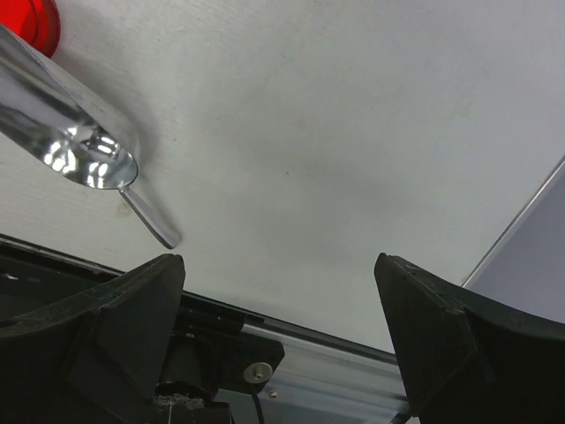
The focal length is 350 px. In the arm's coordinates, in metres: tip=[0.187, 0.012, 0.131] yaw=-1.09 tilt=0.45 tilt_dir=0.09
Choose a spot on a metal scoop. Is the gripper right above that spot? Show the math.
Metal scoop: pixel (83, 132)
Spot straight below the gripper: (245, 159)
Error right in the picture ~ -0.095 m
Error up in the picture ~ 0.036 m
Picture right, in the arm's axes = (cos(yaw), sin(yaw)) = (cos(-1.09), sin(-1.09)) = (0.462, -0.887)
Picture up, in the arm's axes = (-sin(yaw), cos(yaw)) = (0.887, 0.462)
Move = error right * picture right + error up * picture up = -0.095 * (0.462, -0.887) + 0.036 * (0.887, 0.462) = (-0.012, 0.101) m
Target = tip + move = (0.187, 0.012) + (-0.012, 0.101) = (0.175, 0.113) m
Length of the move = sqrt((-0.012)**2 + 0.101**2) = 0.102 m
Lined up (within 0.02 m)? 0.102 >= 0.02, so no
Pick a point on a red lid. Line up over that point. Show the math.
Red lid: pixel (32, 18)
Spot straight below the gripper: (245, 159)
Error right in the picture ~ -0.119 m
Error up in the picture ~ 0.094 m
Picture right, in the arm's axes = (cos(yaw), sin(yaw)) = (cos(-1.09), sin(-1.09)) = (0.462, -0.887)
Picture up, in the arm's axes = (-sin(yaw), cos(yaw)) = (0.887, 0.462)
Move = error right * picture right + error up * picture up = -0.119 * (0.462, -0.887) + 0.094 * (0.887, 0.462) = (0.028, 0.149) m
Target = tip + move = (0.187, 0.012) + (0.028, 0.149) = (0.215, 0.161) m
Length of the move = sqrt(0.028**2 + 0.149**2) = 0.152 m
Lined up already (within 0.02 m)? 0.152 >= 0.02, so no
